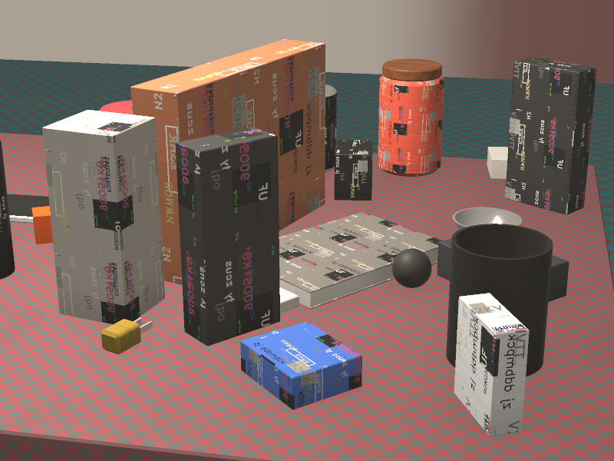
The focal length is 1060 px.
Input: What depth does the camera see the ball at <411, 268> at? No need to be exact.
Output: The ball at <411, 268> is at a depth of 105 cm.
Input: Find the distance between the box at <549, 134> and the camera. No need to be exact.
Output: The camera sees the box at <549, 134> at a depth of 126 cm.
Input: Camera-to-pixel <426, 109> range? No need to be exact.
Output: The distance between the camera and pixel <426, 109> comes out to 139 cm.
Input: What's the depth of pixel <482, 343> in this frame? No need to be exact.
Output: Pixel <482, 343> sits 80 cm from the camera.
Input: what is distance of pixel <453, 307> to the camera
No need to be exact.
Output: The distance between the camera and pixel <453, 307> comes out to 90 cm.
